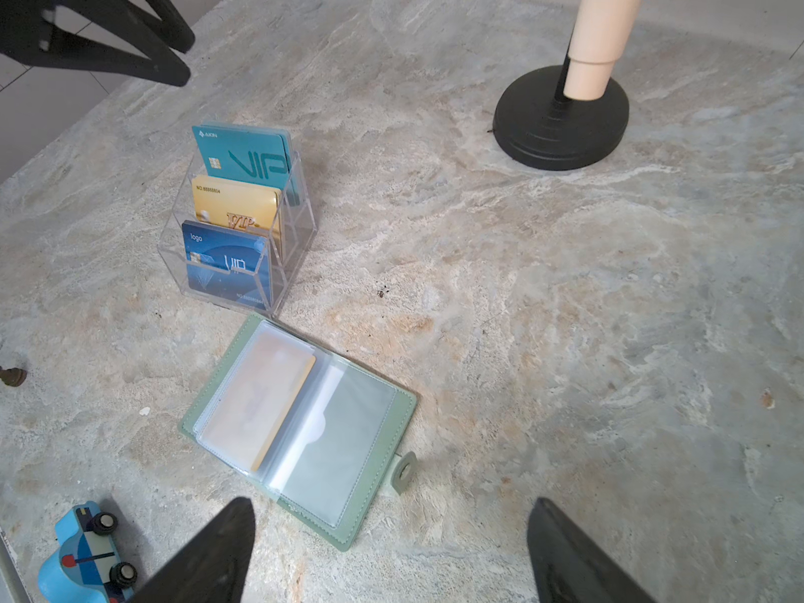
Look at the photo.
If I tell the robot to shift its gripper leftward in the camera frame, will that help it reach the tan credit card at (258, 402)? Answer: Yes.
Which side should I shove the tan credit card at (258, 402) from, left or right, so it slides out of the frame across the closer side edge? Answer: Right.
